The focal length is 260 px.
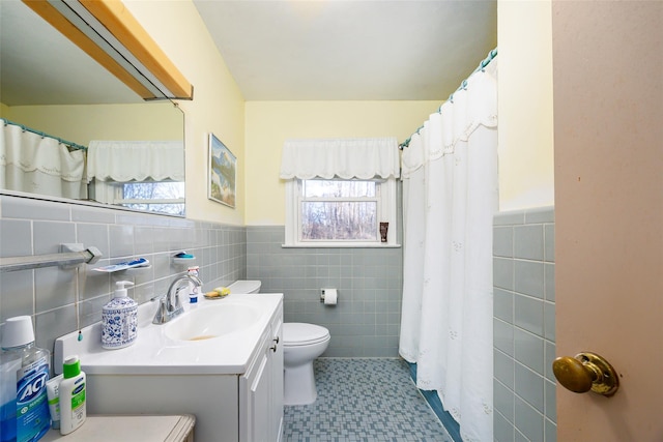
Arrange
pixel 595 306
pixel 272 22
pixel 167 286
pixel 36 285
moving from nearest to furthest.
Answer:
1. pixel 595 306
2. pixel 36 285
3. pixel 167 286
4. pixel 272 22

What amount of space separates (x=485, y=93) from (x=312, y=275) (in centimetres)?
175

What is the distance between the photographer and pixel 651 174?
1.05 feet

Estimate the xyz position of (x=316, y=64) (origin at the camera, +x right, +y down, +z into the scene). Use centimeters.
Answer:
(-11, -111, 182)

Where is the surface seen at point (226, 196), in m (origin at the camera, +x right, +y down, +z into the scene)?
(-0.73, -0.17, 1.77)

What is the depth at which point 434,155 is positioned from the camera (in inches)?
62.2

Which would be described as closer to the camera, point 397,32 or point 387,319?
point 397,32

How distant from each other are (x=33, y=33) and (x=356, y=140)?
1.89 metres

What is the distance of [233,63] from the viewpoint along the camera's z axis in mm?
1802

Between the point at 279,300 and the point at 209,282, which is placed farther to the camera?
the point at 209,282

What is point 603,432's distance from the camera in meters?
0.37

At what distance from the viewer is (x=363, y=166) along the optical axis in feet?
7.28

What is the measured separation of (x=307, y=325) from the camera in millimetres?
1894

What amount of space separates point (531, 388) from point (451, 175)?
3.36ft

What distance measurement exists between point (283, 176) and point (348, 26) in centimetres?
117

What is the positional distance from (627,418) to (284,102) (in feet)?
8.12

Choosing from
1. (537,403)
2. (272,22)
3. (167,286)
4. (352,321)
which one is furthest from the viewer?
(352,321)

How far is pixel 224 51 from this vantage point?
1.68 meters

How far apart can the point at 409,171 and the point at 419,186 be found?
0.65 feet

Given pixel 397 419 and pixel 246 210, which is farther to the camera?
pixel 246 210

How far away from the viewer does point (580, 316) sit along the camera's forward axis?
409 mm

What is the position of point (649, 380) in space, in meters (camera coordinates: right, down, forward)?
(0.39, 0.20, 0.32)

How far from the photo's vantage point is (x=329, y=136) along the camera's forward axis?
7.47 ft
